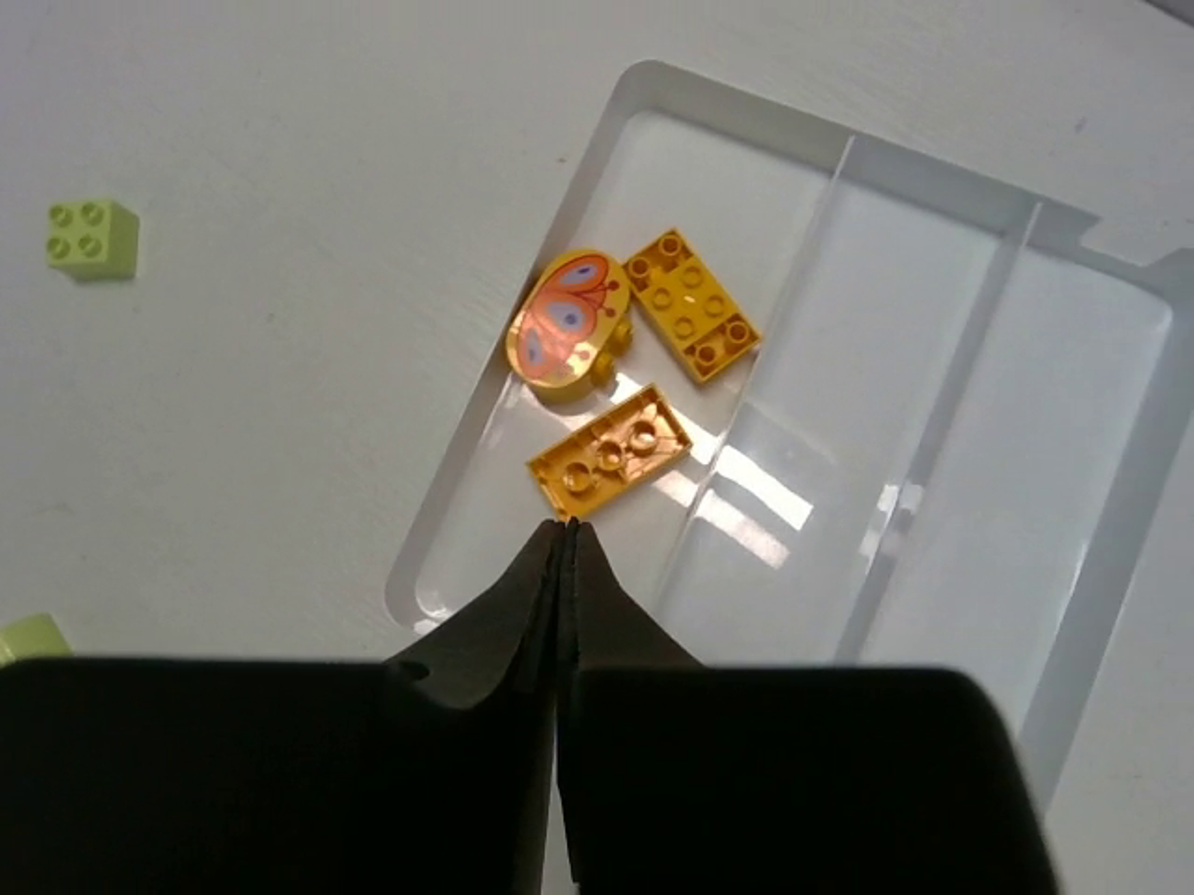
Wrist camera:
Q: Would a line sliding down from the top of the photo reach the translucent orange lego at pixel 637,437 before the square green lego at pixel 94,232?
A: No.
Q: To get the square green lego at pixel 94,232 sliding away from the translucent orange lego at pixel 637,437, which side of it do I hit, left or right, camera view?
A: Right.
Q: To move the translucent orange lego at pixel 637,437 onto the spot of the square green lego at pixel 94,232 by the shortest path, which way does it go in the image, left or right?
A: Left.
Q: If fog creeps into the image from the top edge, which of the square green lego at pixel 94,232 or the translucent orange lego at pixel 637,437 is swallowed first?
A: The square green lego.
